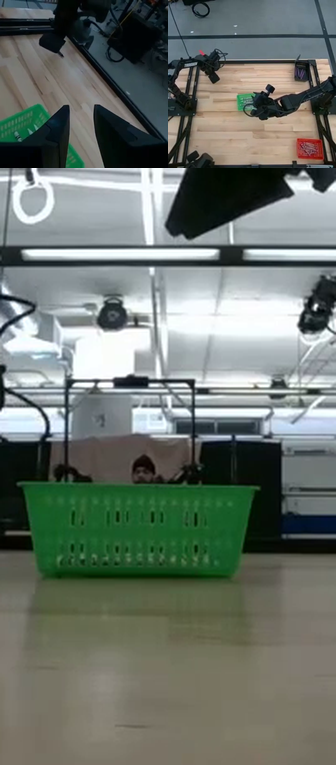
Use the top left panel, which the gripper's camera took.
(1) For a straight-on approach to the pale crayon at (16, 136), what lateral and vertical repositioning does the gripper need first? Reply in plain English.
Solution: Move 11.7 cm left and 15.6 cm down.
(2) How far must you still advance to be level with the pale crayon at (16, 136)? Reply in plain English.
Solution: 15.9 cm in the pointing direction.
